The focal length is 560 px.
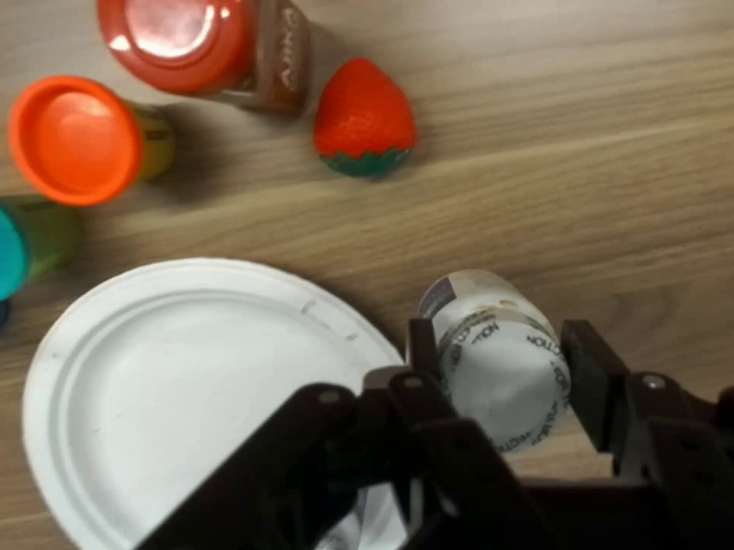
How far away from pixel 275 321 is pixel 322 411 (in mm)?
188

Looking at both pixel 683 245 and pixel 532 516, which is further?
pixel 683 245

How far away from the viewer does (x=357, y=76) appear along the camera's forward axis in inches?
9.27

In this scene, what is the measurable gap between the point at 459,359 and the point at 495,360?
0.01 metres

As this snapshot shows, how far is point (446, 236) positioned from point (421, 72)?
0.259 feet

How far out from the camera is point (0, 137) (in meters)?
0.29

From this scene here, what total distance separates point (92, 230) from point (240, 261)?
86 mm

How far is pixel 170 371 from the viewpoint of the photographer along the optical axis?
0.31 metres

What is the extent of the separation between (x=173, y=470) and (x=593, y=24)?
0.32 meters

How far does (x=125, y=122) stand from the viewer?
8.93 inches

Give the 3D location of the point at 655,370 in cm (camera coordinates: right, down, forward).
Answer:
(15.3, 5.0, 28.9)

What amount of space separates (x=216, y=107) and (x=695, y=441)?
24.9 centimetres

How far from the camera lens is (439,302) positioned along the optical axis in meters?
0.20

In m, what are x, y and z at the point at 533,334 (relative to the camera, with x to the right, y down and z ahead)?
(0.047, 0.017, 0.157)

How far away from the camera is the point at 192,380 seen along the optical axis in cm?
31.3

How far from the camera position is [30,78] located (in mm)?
281

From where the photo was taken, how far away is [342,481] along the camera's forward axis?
0.12 meters

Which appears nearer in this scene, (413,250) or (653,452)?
(653,452)

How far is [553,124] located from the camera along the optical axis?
0.26 meters

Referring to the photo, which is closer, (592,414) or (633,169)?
(592,414)

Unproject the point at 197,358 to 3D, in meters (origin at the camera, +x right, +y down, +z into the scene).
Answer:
(-0.091, 0.045, 0.309)

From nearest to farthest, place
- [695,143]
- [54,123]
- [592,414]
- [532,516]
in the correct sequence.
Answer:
1. [532,516]
2. [592,414]
3. [54,123]
4. [695,143]

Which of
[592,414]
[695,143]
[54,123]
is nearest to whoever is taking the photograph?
[592,414]
